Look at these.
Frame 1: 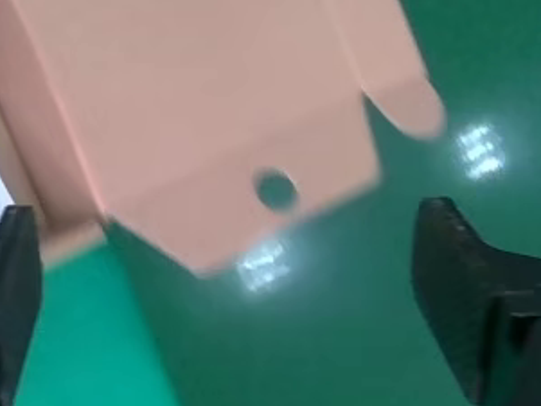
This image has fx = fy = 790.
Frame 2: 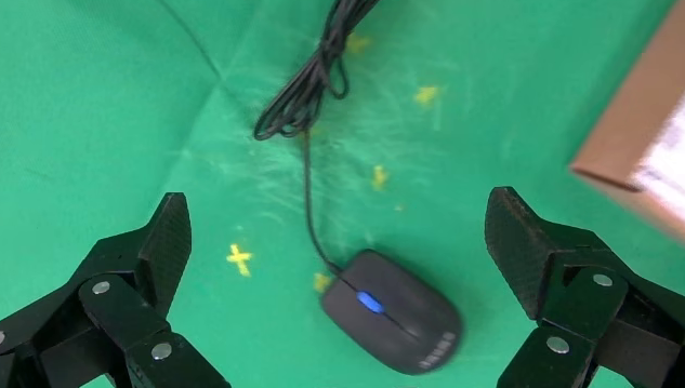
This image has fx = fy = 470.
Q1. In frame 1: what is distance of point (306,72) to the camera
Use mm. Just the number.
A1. 442

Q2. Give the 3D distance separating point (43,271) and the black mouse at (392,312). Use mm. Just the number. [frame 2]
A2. 215

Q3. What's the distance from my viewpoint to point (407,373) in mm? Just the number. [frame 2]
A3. 339

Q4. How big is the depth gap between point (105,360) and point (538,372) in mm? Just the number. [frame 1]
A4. 302

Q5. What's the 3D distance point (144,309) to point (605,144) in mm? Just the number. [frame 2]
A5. 332

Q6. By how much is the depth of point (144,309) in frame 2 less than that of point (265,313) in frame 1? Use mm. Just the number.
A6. 388

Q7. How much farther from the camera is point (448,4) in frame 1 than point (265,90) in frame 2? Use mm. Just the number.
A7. 366

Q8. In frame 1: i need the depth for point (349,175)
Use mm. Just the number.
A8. 455

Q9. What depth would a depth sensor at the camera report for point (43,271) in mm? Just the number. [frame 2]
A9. 256

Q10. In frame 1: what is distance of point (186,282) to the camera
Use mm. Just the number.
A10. 446

